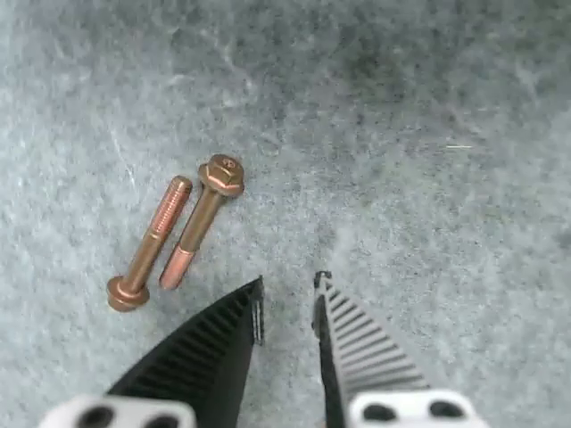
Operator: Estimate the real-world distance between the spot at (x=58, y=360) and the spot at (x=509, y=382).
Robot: 0.254 m
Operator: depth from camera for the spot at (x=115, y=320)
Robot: 0.226 m
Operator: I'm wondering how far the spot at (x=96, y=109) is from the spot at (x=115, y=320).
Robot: 0.116 m
